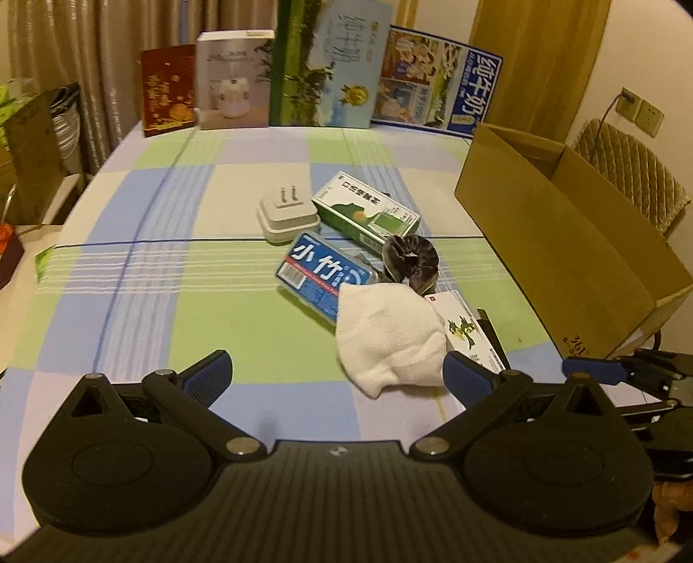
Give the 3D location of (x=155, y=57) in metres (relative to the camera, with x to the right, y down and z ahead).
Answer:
(-0.311, -0.370, 0.391)

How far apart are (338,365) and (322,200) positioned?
0.616 feet

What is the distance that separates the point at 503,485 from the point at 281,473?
0.041m

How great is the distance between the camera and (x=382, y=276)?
0.301 meters

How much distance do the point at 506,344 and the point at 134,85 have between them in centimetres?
162.1

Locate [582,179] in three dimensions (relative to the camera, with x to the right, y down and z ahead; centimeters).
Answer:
(40.4, -15.8, 40.5)

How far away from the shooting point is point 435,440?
2.42 inches

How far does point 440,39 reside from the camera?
1.628ft

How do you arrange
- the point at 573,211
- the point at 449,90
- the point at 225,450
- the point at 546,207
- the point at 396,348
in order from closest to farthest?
the point at 225,450, the point at 396,348, the point at 573,211, the point at 546,207, the point at 449,90

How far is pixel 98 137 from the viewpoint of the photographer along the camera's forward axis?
3.632 ft

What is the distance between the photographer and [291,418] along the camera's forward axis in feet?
0.715

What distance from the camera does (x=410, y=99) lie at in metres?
0.596

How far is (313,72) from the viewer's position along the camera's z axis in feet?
1.610

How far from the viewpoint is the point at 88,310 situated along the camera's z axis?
245 mm

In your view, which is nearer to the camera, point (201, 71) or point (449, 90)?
point (201, 71)

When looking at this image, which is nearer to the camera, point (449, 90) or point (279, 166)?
point (279, 166)

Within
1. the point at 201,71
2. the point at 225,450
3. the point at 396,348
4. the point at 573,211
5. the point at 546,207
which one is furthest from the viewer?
the point at 201,71

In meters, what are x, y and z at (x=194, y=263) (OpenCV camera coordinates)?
(-0.147, -0.011, 0.308)

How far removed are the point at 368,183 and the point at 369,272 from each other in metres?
0.239

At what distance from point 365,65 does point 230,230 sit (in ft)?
1.317

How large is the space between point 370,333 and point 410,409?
2.80 inches

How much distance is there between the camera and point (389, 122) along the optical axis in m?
0.632
